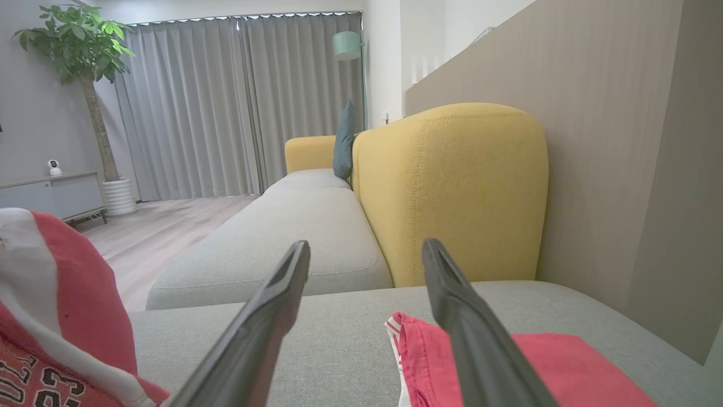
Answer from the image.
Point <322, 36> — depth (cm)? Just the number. 350.1
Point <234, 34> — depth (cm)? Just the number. 337.2
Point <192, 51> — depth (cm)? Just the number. 335.4
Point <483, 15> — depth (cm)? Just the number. 133.3
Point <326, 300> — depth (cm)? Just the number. 43.9
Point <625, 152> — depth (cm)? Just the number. 43.4
